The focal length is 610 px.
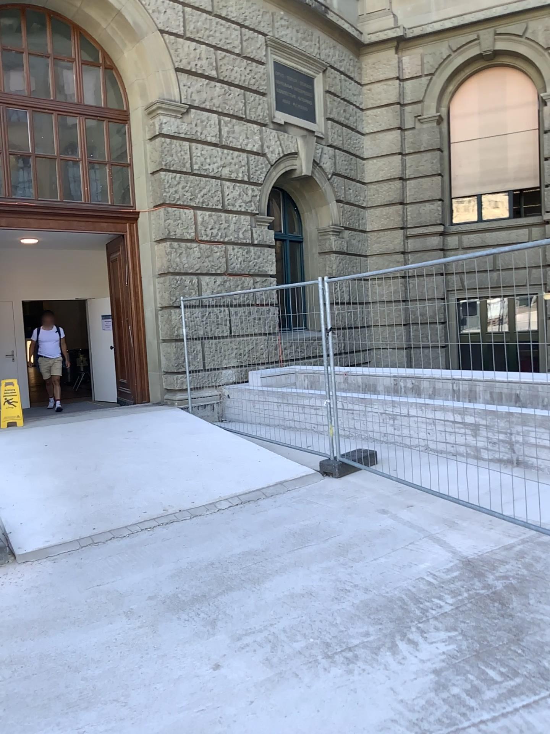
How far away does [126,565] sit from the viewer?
423 centimetres

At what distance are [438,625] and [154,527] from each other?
2544 millimetres

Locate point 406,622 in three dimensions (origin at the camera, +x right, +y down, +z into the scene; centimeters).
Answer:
(69, 137, 318)

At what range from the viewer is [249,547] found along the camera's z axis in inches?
172

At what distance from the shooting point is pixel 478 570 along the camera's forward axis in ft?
12.2

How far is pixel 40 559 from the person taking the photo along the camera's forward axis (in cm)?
443

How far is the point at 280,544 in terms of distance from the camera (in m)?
4.38

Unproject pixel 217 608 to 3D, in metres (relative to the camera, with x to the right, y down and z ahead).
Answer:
(-0.32, 1.43, 3.51)

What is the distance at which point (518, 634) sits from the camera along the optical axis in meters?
2.99

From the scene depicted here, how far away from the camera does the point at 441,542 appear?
422 centimetres

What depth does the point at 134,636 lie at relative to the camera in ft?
10.7

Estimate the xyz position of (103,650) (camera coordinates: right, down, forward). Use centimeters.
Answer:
(-88, 151, 315)

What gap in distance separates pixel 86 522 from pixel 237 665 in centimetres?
235

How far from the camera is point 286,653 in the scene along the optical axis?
9.77ft
